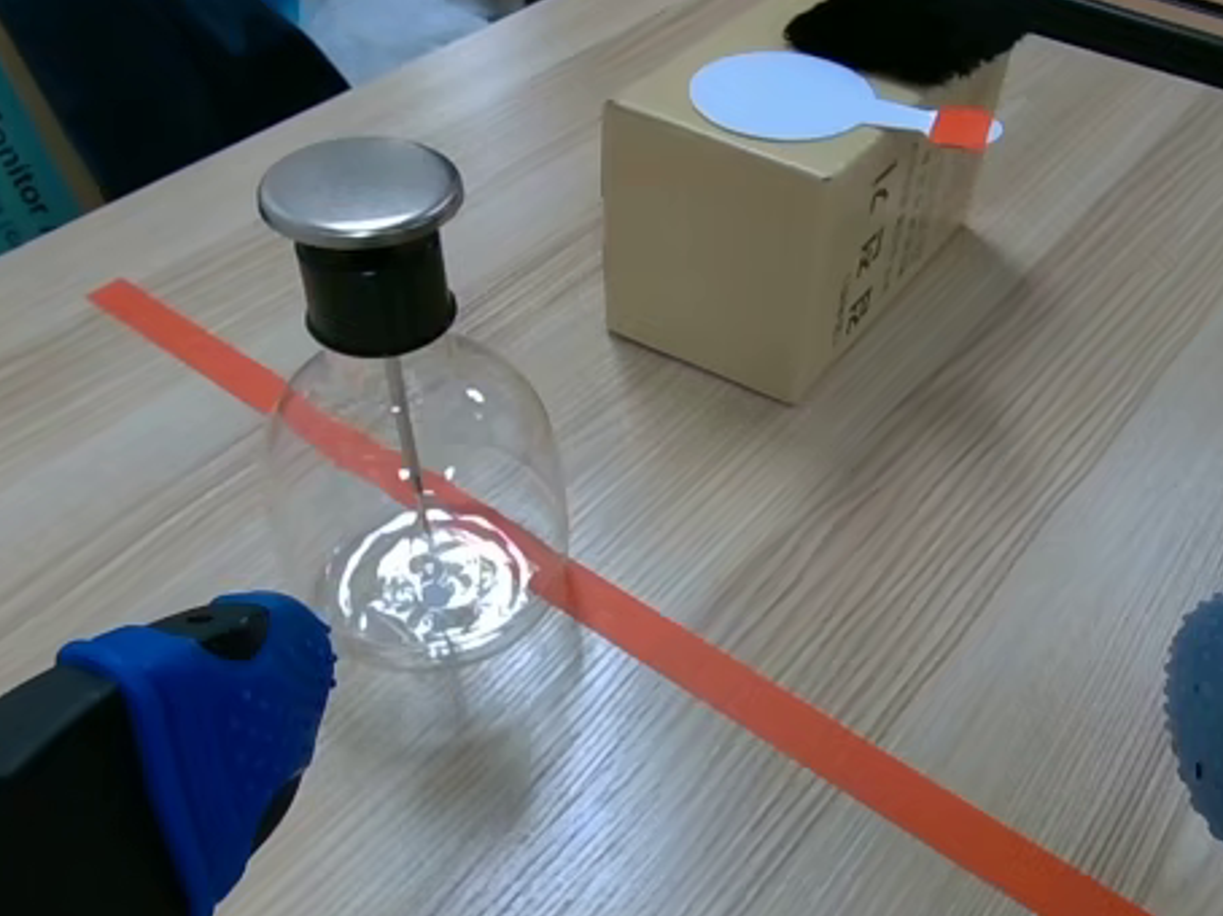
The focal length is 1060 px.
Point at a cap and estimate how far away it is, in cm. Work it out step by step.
Position in the image: (365, 203)
Opposite edges: (360, 138), (360, 354)
Apparent span = 354 - 138 = 216 px
Physical span ≈ 5.3 cm
Distance = focal length · physical span / apparent span = 1060 · 5.3 / 216 = 26.0 cm
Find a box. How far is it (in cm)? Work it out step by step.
Position in the image: (758, 251)
Opposite edges: (607, 314), (884, 131)
Apparent span = √((884 - 607)² + (314 - 131)²) = 332 px
Physical span ≈ 13.5 cm
Distance = focal length · physical span / apparent span = 1060 · 13.5 / 332 = 43.1 cm
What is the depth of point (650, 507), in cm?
39.6
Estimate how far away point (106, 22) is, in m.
0.558
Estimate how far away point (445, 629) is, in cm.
33.9
